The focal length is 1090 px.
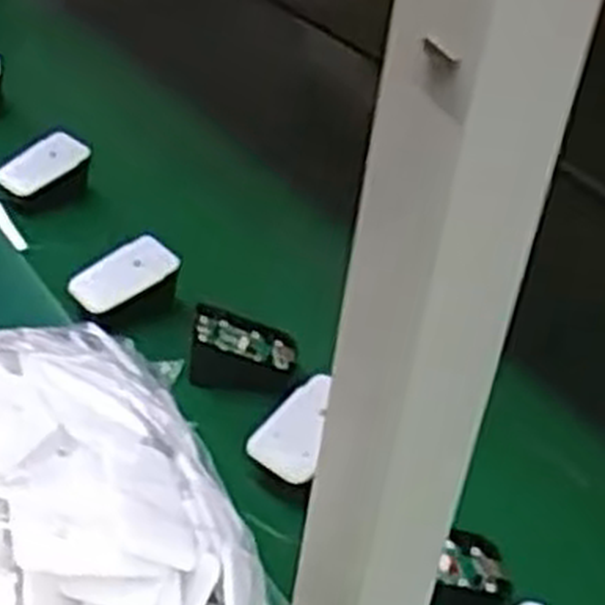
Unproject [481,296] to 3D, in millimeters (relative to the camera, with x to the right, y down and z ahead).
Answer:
(61, -2, 380)

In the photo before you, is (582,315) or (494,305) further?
(582,315)

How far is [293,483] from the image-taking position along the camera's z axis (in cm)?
58.6

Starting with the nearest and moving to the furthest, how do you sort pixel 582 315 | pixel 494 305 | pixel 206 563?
1. pixel 494 305
2. pixel 206 563
3. pixel 582 315

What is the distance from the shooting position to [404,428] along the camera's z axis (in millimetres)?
438

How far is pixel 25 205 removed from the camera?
85.7 centimetres

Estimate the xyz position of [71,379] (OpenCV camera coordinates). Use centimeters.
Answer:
(-11.4, 3.8, 53.2)

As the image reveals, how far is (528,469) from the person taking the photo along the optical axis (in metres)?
0.624

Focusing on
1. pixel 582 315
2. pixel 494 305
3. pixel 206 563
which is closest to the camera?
pixel 494 305

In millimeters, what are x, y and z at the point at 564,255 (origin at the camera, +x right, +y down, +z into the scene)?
(195, -34, 843)

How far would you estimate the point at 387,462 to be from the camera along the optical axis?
451 millimetres

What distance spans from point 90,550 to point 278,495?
0.525 ft

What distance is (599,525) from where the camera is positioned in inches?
23.37

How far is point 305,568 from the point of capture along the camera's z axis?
48.4cm

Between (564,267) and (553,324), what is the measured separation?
0.141 feet

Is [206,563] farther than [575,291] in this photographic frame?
No

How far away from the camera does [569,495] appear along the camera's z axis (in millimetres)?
611

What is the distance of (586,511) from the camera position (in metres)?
0.602

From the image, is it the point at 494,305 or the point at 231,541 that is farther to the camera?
the point at 231,541

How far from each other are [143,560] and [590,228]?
0.539m

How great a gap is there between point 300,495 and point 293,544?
0.120ft

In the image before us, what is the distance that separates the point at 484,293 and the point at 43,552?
0.215 metres

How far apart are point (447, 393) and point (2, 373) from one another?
236 millimetres
